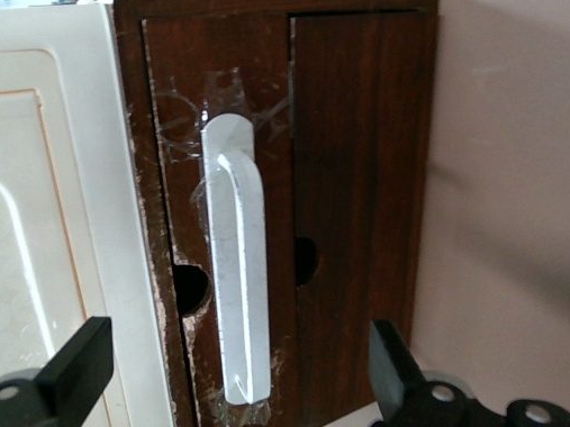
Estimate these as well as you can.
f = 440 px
In the gripper's forward direction, the gap from the tips to the white handle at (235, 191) measures 72 mm.
The up/down move of the end effector in its own frame that lines it up with the white handle is 26 mm up.
I need to move sideways to line up with the white handle, and the move is 6 mm left.
